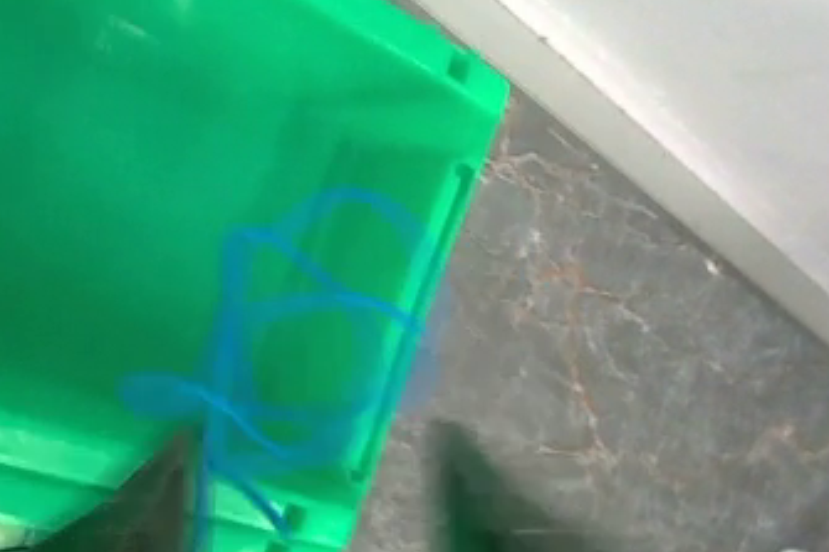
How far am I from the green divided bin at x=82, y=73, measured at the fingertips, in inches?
6.1 in from the fingertips.
